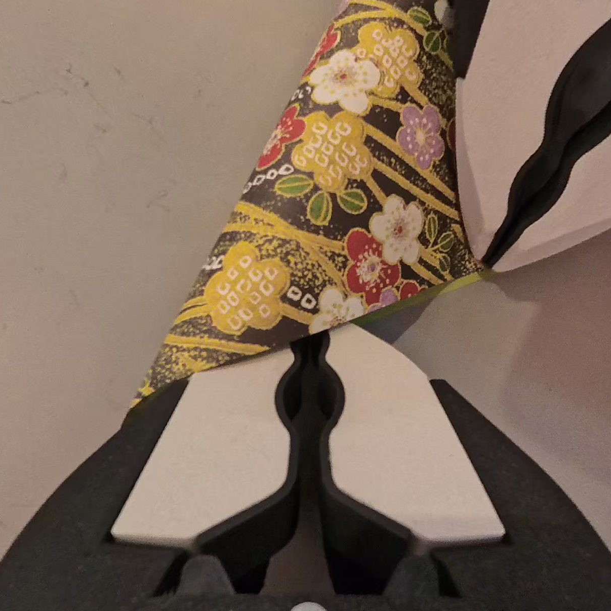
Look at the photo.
- Could you estimate how far the spot at (433,514) is from the camera? A rough figure will do. Reply in plain English.
- The depth is 6 cm.
- Could you estimate how far the paper at (347,171) is from the camera? A rough figure will do. Reply in plain English.
- The depth is 12 cm.
- Could you estimate how far the spot at (158,340) is from the camera? A rough figure will do. Reply in plain English.
- The depth is 15 cm.
